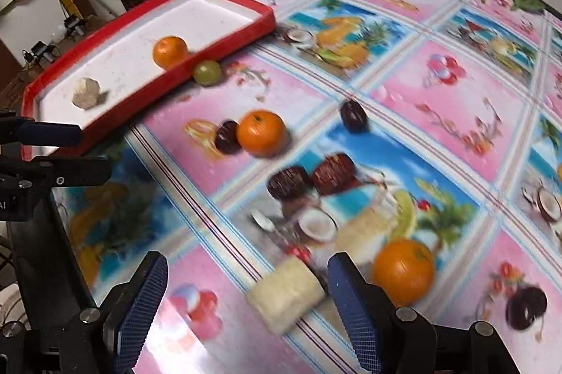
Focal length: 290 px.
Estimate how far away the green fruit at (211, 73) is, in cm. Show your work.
Real span ≈ 2.8 cm
Endpoints: (192, 73), (223, 73)
Span in pixels = 223 − 192 = 31 px
Depth = focal length × real span / span in pixels = 290 × 2.8 / 31 = 26.2 cm
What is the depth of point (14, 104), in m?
1.288
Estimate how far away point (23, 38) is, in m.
1.398
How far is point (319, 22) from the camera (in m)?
0.288
